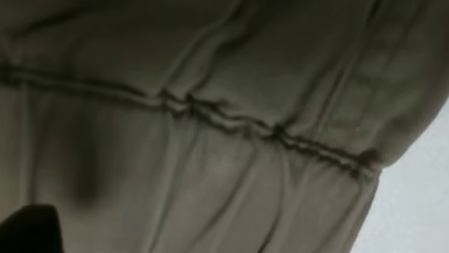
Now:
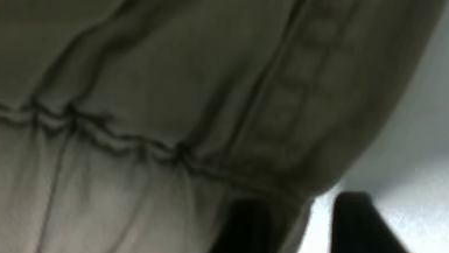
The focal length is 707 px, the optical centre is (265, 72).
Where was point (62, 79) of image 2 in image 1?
[186, 73]
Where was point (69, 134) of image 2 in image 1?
[189, 117]
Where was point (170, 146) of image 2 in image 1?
[270, 125]
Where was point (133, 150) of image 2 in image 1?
[241, 129]
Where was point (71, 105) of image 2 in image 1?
[190, 94]
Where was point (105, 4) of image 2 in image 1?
[220, 12]
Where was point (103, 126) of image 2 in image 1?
[216, 110]
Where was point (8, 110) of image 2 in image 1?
[146, 96]
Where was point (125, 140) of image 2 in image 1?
[235, 120]
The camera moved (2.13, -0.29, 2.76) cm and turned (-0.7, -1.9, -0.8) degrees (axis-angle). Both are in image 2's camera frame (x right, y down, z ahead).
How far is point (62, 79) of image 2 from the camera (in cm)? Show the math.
Match in image 1: (186, 73)
Lens distortion: small
Corrected for the turn = (186, 73) rotated by (0.7, 1.9, 0.8) degrees = (210, 63)
Shift in x = 210 - 62 = 148 px
Pixels from centre = 210 - 265 = -55 px
Depth = (focal length * move right - pixels from centre * move ahead) / shift = (707 * 2.13 - (-55) * 2.76) / 148 = (1505.91 - (-151.8)) / 148 = 1657.71 / 148 = 11.2 cm
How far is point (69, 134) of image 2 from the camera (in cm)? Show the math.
Match in image 1: (189, 117)
Lens distortion: small
Corrected for the turn = (189, 117) rotated by (0.7, 1.9, 0.8) degrees = (212, 107)
Shift in x = 212 - 69 = 143 px
Pixels from centre = 212 - 265 = -53 px
Depth = (focal length * move right - pixels from centre * move ahead) / shift = (707 * 2.13 - (-53) * 2.76) / 143 = (1505.91 - (-146.28)) / 143 = 1652.19 / 143 = 11.6 cm
